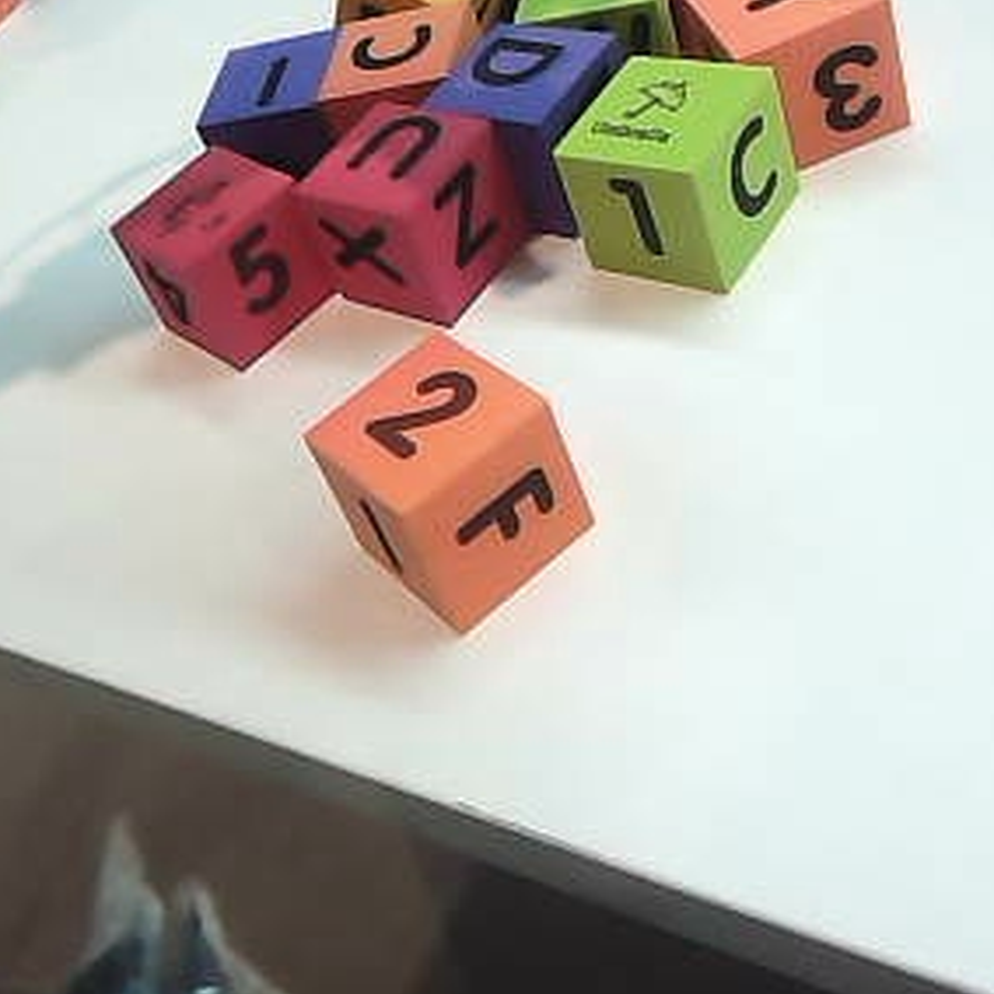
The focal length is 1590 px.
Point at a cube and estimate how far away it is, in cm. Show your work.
Position in the image: (442, 460)
Edge pixels: (373, 380), (537, 571)
Apparent size = sqrt((537 - 373)**2 + (571 - 380)**2) = 252 px
Real size ~ 6.9 cm
Distance from the camera = focal length * real size / apparent size = 1590 * 6.9 / 252 = 43.5 cm
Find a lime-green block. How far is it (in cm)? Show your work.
Position in the image: (677, 166)
Edge pixels: (565, 175), (796, 175)
Apparent size = 796 - 565 = 231 px
Real size ~ 7.5 cm
Distance from the camera = focal length * real size / apparent size = 1590 * 7.5 / 231 = 51.6 cm
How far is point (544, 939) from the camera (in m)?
1.167
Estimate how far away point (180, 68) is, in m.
0.740
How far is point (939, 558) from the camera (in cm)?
39.6
